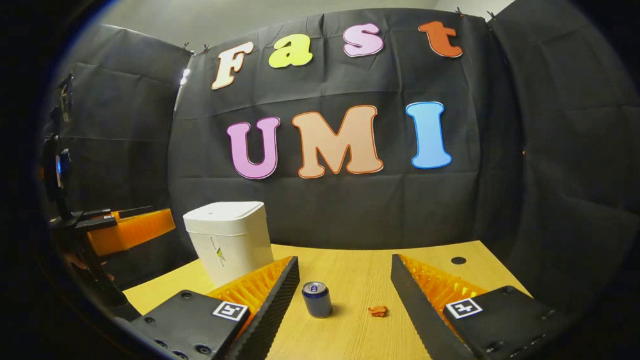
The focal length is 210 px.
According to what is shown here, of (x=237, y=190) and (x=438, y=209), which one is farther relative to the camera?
(x=237, y=190)

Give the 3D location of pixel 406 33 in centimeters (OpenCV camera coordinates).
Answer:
(36.8, -76.7, 67.8)

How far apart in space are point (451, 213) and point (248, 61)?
1.29 metres

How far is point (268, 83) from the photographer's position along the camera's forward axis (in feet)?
2.94

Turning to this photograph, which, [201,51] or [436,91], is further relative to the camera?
[201,51]

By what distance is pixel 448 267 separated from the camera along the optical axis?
1.744ft

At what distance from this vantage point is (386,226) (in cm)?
78.6

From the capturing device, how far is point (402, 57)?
2.303 ft

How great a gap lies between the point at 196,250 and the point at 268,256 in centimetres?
22.1

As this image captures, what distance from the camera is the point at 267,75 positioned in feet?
2.94

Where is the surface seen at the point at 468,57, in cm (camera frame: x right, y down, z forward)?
(63.1, -62.9, 60.0)

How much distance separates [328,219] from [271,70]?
84.7 cm

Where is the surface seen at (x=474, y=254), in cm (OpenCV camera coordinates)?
(55.1, 30.4, 56.3)

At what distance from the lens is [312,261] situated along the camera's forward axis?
73.3cm

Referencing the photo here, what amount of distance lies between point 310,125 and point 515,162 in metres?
0.90

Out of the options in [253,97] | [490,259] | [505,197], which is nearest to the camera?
[490,259]

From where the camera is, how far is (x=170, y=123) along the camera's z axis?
38.87 inches

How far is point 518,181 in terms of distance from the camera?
58.6cm

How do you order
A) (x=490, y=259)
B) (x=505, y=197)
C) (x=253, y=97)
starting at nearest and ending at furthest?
(x=490, y=259) < (x=505, y=197) < (x=253, y=97)

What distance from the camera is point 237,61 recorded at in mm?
947

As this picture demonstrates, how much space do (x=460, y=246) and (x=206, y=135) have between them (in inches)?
52.78

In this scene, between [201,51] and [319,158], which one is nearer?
[319,158]

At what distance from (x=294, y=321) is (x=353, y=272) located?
0.30 metres
